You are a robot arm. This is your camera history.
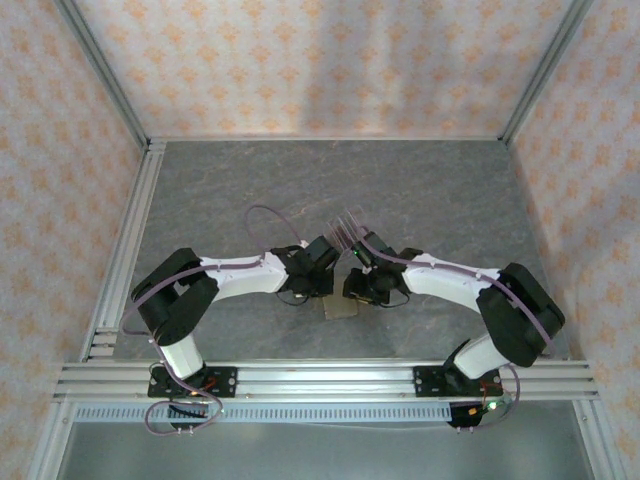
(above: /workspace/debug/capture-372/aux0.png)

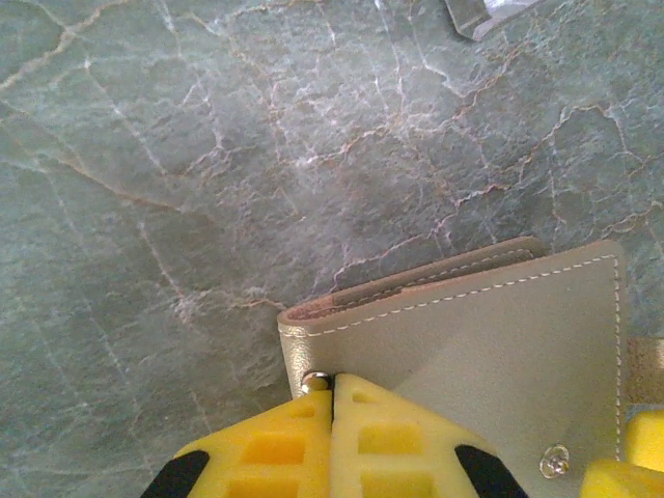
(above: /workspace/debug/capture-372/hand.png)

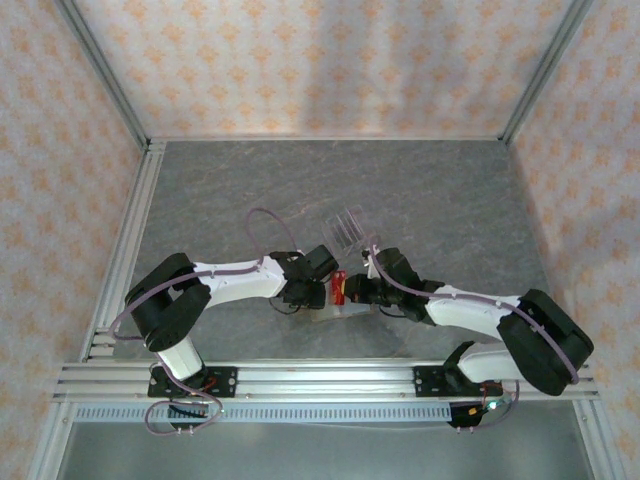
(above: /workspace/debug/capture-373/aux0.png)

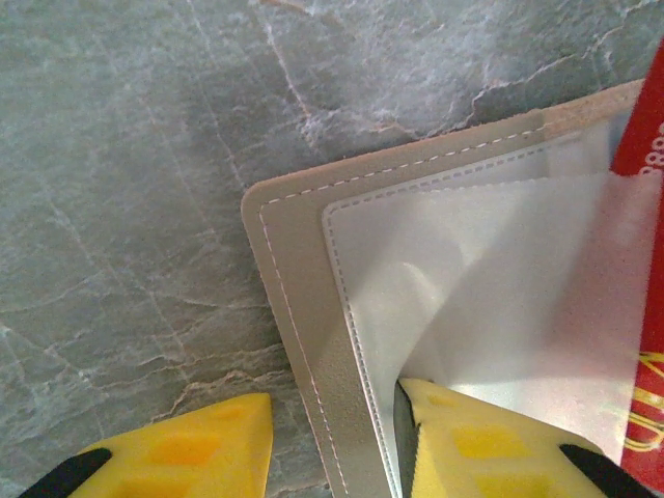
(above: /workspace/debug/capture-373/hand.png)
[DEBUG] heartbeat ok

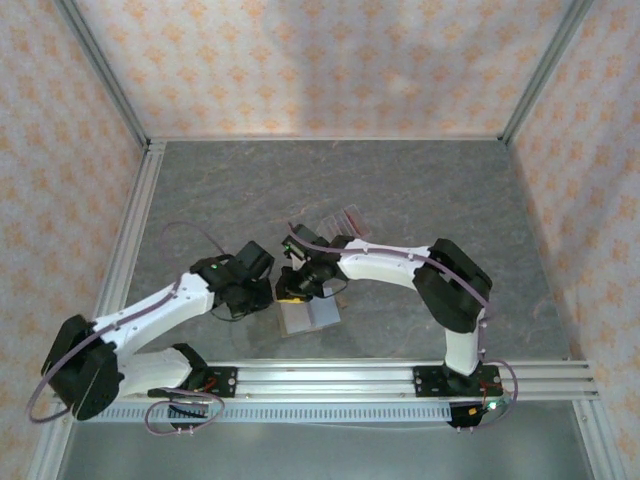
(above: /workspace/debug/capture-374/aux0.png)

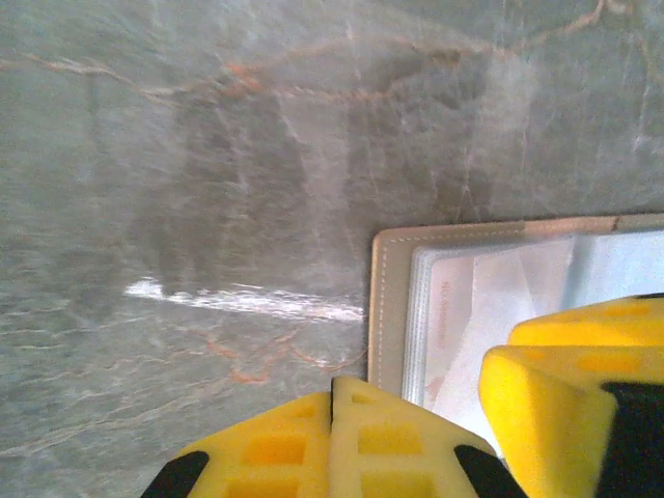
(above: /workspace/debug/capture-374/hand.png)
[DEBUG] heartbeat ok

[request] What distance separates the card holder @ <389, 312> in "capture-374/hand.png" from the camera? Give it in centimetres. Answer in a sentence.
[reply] From where the picture was taken, the card holder @ <389, 312> in "capture-374/hand.png" is about 15.5 cm away.
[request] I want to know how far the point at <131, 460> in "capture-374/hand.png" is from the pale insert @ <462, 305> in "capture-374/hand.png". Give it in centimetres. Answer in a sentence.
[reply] Between the point at <131, 460> in "capture-374/hand.png" and the pale insert @ <462, 305> in "capture-374/hand.png", the distance is 13.8 cm.
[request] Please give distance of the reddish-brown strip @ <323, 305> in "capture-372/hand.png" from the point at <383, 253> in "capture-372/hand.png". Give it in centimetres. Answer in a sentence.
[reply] The real-world distance between the reddish-brown strip @ <323, 305> in "capture-372/hand.png" and the point at <383, 253> in "capture-372/hand.png" is approximately 1.9 cm.
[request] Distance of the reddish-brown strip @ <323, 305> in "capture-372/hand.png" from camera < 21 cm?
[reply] Yes.
